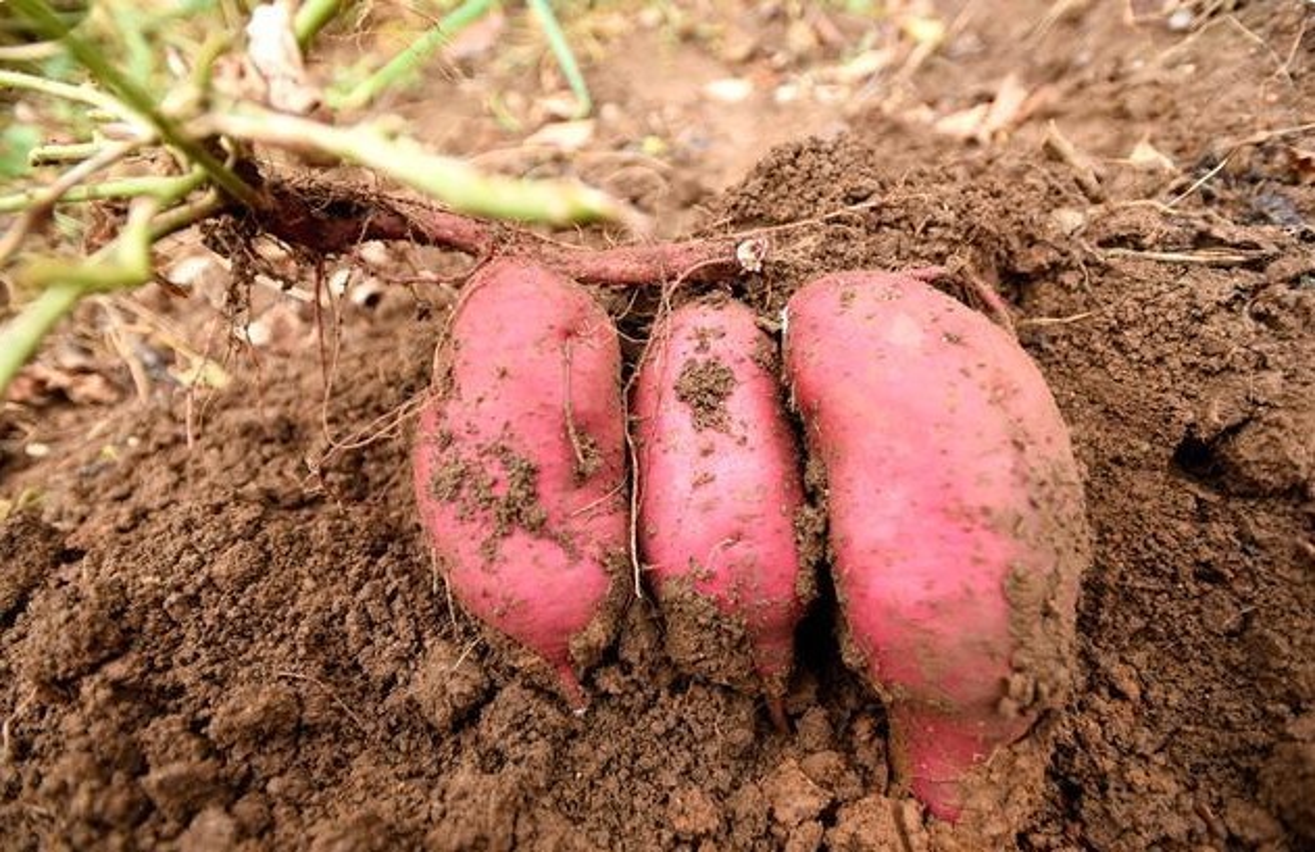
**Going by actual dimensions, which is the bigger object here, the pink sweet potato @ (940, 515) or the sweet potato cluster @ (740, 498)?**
sweet potato cluster

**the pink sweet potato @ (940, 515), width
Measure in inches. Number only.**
3.1

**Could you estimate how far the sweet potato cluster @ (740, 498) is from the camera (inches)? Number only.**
15.9

